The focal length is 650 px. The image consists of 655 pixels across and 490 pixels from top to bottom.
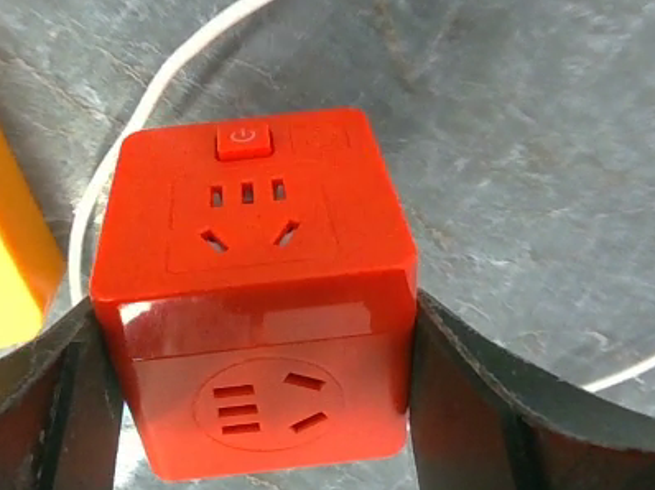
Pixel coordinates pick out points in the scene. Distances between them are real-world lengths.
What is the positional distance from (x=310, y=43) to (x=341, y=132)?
0.06m

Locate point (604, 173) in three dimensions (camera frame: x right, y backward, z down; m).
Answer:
(0.096, -0.231, -0.025)

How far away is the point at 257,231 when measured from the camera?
12.4 cm

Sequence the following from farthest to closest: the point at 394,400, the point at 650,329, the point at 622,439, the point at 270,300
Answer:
1. the point at 650,329
2. the point at 394,400
3. the point at 270,300
4. the point at 622,439

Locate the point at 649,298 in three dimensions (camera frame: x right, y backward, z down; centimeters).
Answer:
(12.6, -26.4, 2.1)

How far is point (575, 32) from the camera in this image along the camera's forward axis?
0.668 feet

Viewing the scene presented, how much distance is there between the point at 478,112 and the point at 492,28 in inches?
1.06

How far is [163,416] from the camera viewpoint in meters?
0.13

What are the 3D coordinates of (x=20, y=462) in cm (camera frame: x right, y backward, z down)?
(-3.8, -7.8, 2.7)

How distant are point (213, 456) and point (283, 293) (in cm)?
4.8

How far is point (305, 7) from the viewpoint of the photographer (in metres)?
0.19

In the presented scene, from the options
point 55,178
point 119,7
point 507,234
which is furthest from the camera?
point 507,234

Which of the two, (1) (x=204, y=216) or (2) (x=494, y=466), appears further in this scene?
(1) (x=204, y=216)

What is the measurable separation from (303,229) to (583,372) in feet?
0.65

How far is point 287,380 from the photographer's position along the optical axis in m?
0.13

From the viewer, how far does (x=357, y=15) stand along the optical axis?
191 millimetres

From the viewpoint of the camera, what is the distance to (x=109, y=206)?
129 millimetres

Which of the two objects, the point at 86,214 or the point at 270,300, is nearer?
the point at 270,300

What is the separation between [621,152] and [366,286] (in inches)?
5.93

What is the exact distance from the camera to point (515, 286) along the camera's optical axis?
0.25 meters

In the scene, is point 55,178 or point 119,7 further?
point 55,178

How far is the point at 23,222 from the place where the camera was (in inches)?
7.58

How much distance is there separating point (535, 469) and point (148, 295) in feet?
0.23
